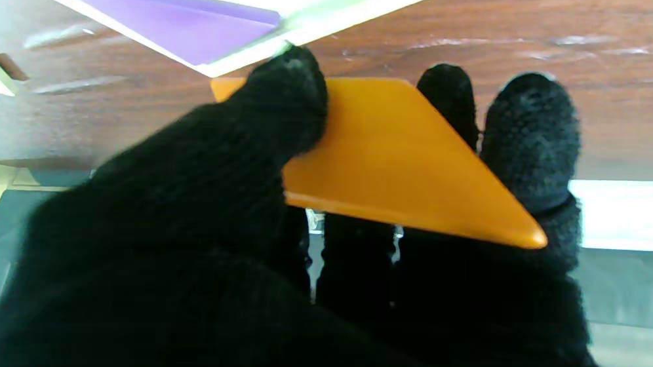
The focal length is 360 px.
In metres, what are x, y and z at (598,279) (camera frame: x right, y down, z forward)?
(0.306, 0.108, 0.384)

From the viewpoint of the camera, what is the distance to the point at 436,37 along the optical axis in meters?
0.185

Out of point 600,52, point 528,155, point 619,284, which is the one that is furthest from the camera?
point 619,284

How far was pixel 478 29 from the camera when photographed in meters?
0.176

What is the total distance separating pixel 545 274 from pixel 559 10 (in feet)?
0.440

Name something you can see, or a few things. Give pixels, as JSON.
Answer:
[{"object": "orange triangle", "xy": [397, 162]}]

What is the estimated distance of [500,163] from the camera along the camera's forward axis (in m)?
0.081

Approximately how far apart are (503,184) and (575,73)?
168 mm

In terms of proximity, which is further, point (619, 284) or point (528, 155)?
point (619, 284)

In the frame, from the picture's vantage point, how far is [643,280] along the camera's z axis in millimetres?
369

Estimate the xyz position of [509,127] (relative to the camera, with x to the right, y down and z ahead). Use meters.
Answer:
(0.042, -0.013, 0.078)

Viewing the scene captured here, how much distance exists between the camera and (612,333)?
0.367m

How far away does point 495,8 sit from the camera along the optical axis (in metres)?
0.161

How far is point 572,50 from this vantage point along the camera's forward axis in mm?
179

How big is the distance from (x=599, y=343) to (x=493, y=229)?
0.421 metres

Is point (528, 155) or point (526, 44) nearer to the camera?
point (528, 155)

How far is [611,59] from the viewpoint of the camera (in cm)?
18.1
